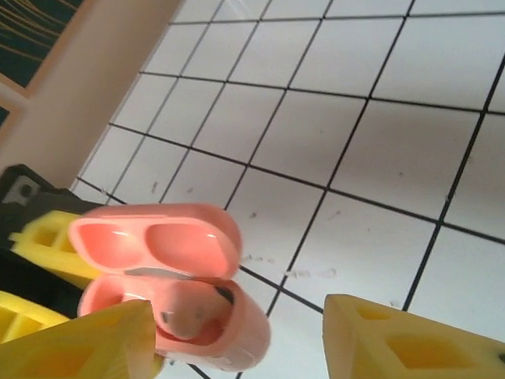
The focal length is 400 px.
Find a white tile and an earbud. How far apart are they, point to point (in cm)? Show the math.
White tile: pixel (404, 154), depth ≈ 33.9 cm
Earbud: pixel (192, 303), depth ≈ 10.0 cm
Difference across the image ≈ 16.9 cm
Depth difference = 33.9 − 10.0 = 23.9 cm
Total distance = √(difference across the image² + depth difference²) = √(16.9² + 23.9²) = 29.3 cm
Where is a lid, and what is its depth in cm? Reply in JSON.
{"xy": [185, 238], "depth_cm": 10.8}
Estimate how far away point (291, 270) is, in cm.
35.0
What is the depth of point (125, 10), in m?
0.696
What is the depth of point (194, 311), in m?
0.100
